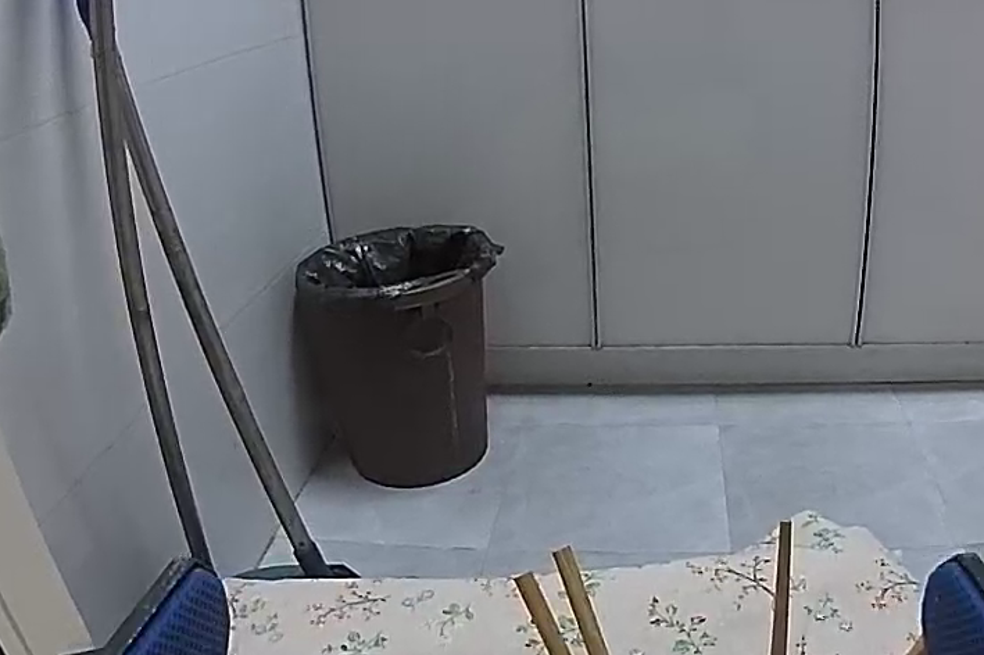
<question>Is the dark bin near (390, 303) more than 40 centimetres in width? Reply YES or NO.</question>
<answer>NO</answer>
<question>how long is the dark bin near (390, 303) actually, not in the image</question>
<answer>Approx. 36.6 centimetres</answer>
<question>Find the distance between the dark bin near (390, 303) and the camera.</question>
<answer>Approx. 100.9 centimetres</answer>
